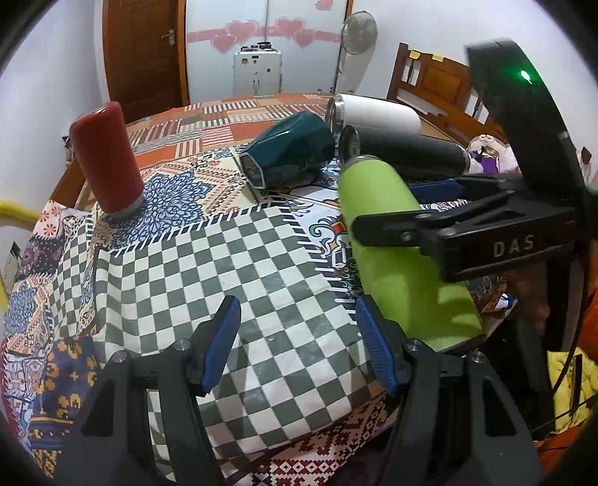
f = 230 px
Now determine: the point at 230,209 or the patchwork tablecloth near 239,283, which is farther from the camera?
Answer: The farther one is the point at 230,209.
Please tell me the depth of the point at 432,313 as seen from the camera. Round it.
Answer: Close to 9 cm.
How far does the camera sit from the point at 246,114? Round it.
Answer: It's roughly 88 cm from the lens.
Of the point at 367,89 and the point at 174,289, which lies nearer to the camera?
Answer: That's the point at 174,289.
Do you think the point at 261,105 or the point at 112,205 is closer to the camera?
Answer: The point at 112,205 is closer to the camera.
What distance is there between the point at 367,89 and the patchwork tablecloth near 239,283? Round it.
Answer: Estimated: 214 cm.
